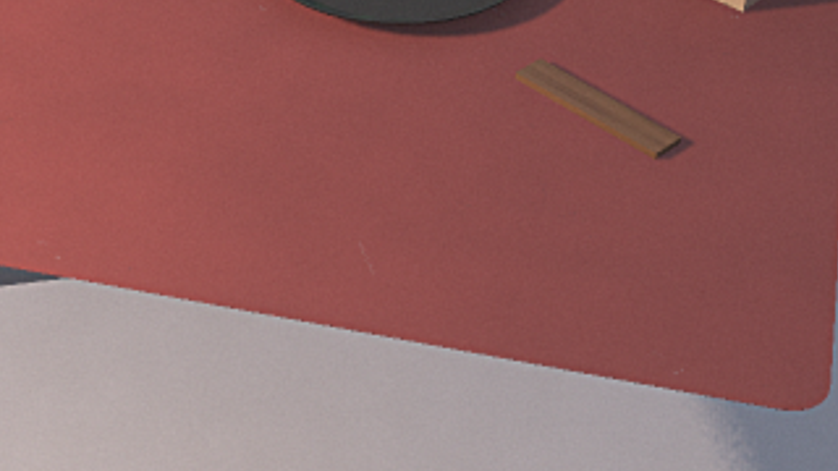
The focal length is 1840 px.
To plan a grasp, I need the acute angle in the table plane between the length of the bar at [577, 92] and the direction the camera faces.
about 47°

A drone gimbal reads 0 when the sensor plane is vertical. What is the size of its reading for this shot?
about 40°

